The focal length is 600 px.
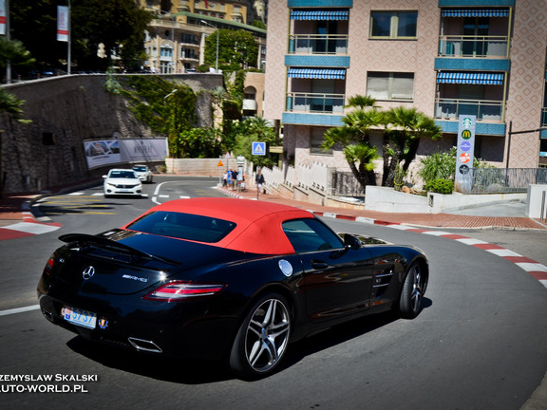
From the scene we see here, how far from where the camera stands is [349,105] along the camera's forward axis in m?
29.4

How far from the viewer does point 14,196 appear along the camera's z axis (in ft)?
86.1

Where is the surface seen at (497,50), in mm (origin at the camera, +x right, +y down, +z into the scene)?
(12884, -8890, 34262)

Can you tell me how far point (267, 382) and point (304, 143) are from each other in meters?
34.0

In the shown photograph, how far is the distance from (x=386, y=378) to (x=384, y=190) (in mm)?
21468

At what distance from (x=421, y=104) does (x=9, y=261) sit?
28.8 metres

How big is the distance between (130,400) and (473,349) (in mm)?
3676

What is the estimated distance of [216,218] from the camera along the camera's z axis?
5761 millimetres

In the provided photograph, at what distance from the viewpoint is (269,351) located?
5.09 metres

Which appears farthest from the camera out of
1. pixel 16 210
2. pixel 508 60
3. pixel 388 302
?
pixel 508 60

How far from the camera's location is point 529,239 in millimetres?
16845

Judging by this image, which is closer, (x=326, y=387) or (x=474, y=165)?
(x=326, y=387)

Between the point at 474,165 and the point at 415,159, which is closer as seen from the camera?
the point at 474,165

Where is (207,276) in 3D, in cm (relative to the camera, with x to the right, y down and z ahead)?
(-52, 56, 466)

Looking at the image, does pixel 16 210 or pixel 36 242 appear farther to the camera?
pixel 16 210

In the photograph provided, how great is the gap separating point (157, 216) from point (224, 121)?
73516 mm

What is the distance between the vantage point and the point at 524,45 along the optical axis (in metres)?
34.0

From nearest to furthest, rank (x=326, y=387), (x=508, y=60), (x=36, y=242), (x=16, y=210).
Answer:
(x=326, y=387) < (x=36, y=242) < (x=16, y=210) < (x=508, y=60)

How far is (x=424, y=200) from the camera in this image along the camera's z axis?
2491 centimetres

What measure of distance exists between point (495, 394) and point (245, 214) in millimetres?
2717

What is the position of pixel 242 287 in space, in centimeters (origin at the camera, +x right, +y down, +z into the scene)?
(-25, 66, 480)

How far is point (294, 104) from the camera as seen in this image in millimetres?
37680

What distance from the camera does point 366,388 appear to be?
494 centimetres
